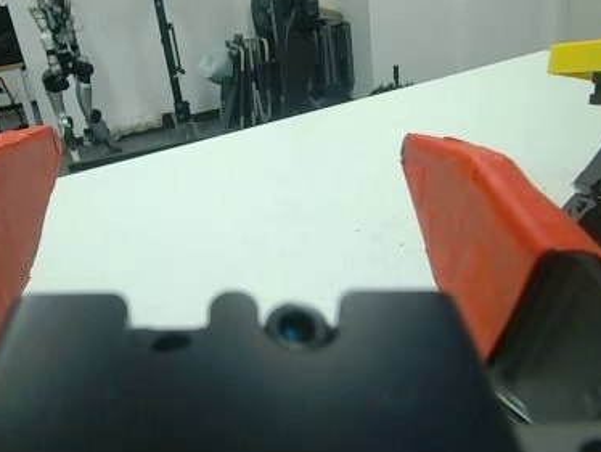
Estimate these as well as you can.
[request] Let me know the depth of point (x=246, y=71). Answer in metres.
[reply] 2.651 m.
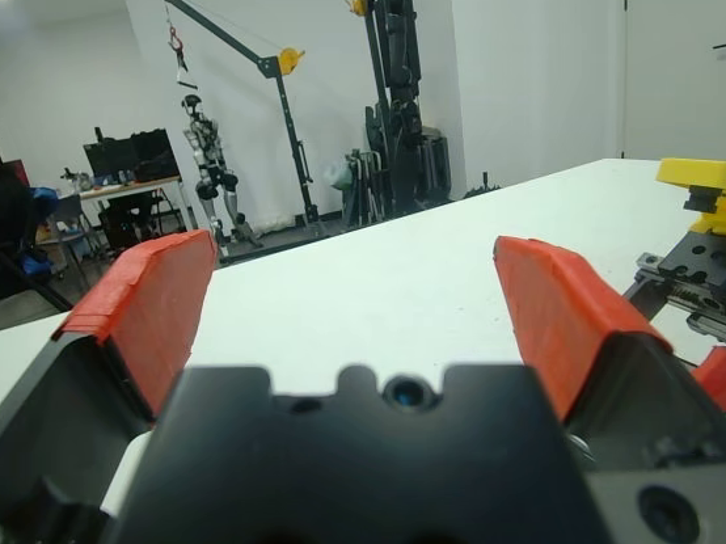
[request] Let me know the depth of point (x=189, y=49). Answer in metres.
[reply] 2.737 m.
